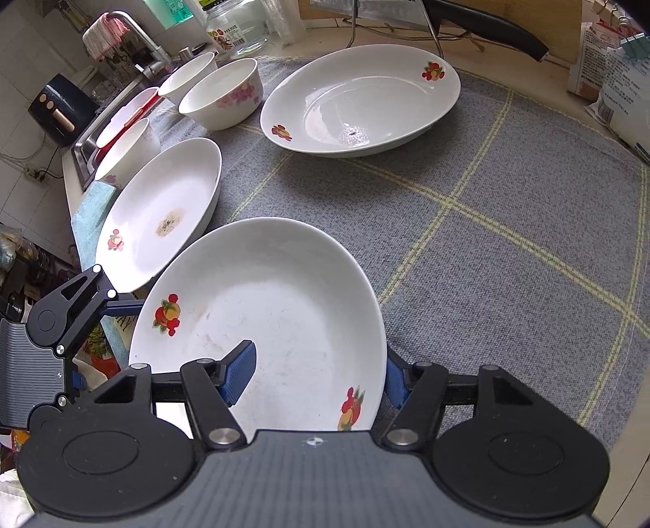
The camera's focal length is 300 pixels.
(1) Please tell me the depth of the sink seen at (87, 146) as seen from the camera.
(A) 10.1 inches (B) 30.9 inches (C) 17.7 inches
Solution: B
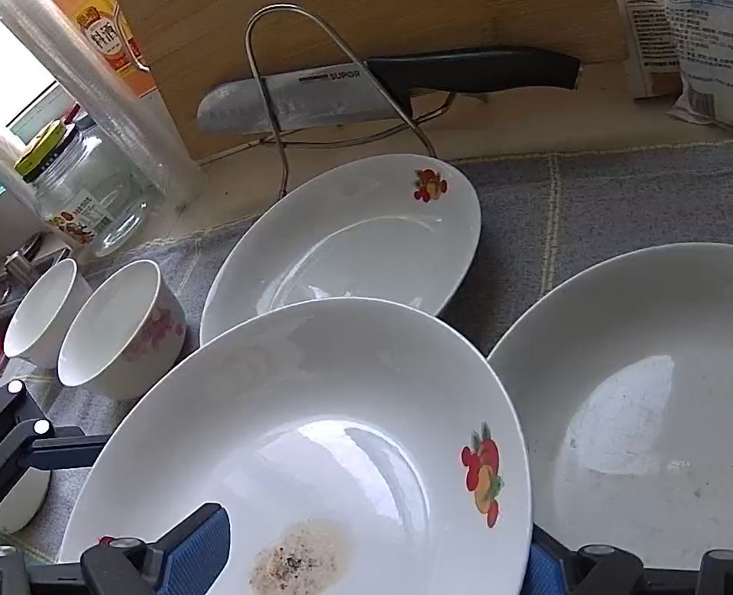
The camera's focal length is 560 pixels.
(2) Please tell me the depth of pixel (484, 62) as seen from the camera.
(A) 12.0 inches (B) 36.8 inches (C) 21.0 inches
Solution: A
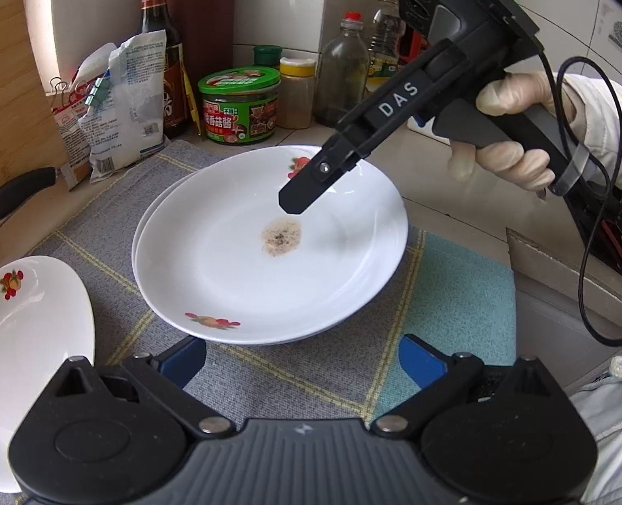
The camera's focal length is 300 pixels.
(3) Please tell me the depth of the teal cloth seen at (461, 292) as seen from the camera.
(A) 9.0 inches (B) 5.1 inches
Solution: A
